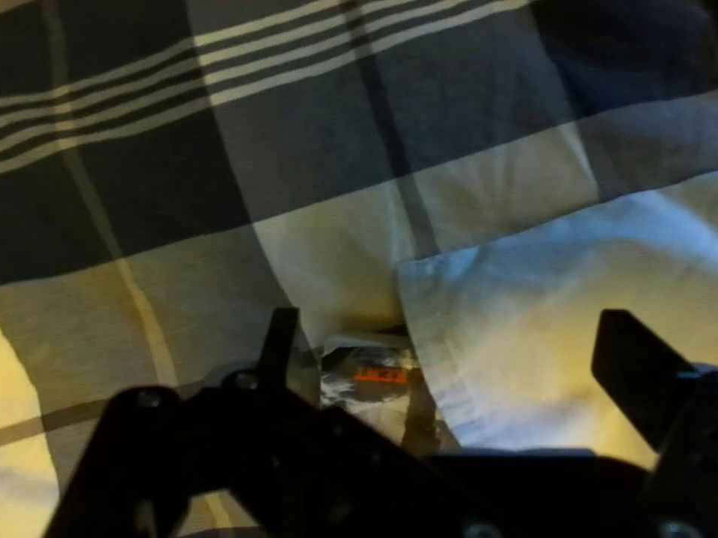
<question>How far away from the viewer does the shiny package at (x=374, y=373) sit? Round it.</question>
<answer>about 25 cm</answer>
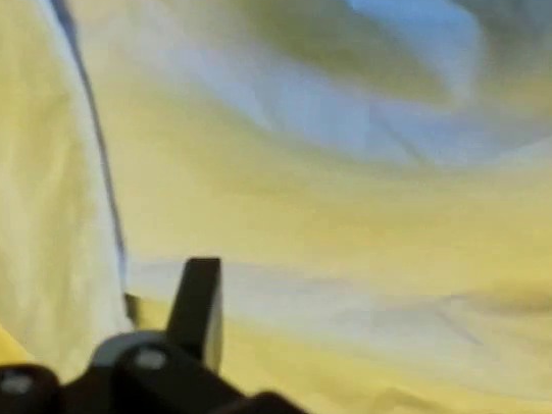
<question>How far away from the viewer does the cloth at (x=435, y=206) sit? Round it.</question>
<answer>about 30 cm</answer>
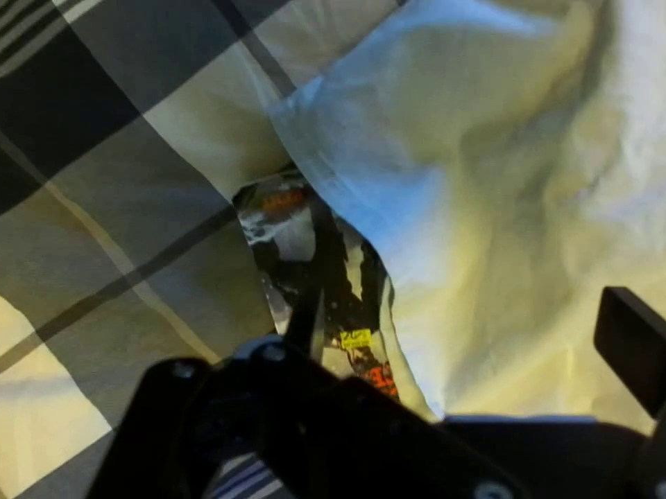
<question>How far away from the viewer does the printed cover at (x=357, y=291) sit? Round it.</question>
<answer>about 31 cm</answer>
